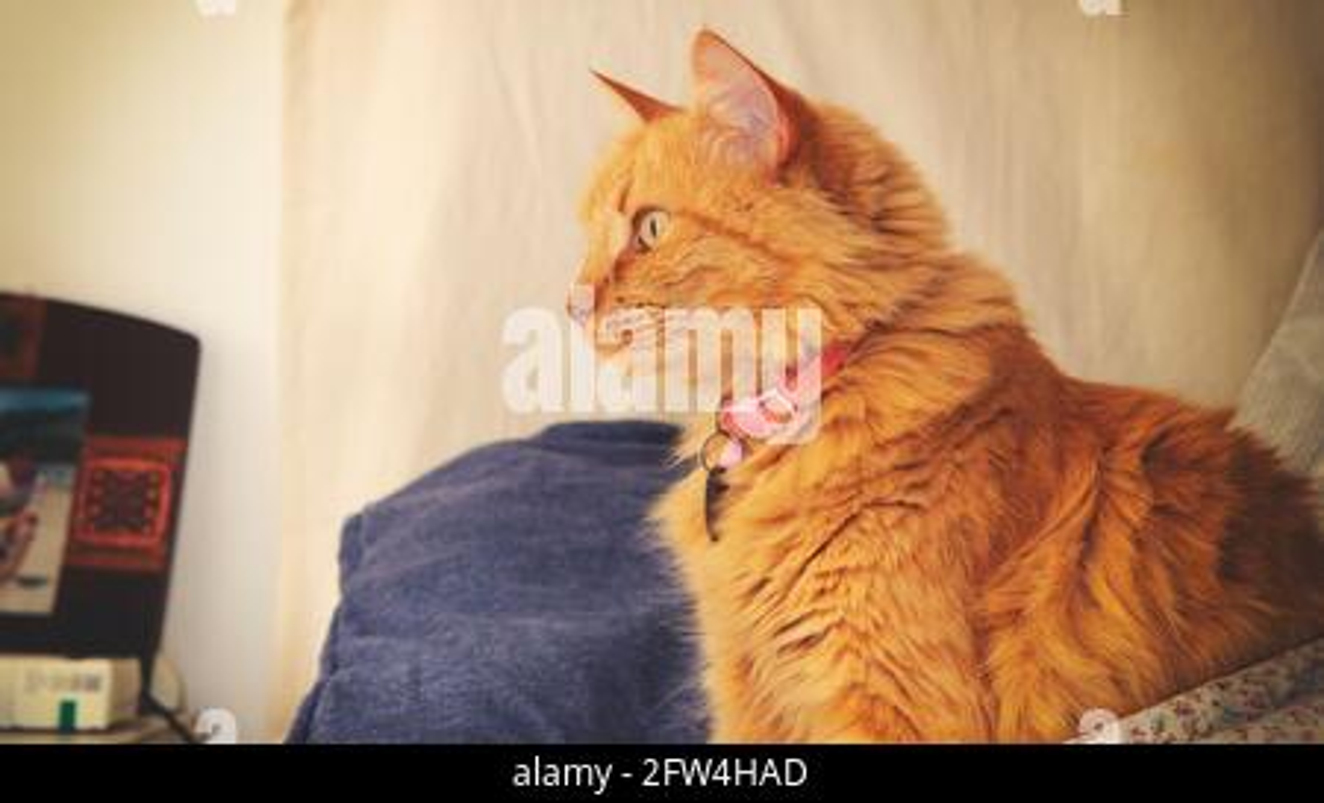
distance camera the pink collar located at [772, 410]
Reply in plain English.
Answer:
About 70.9 cm from the camera.
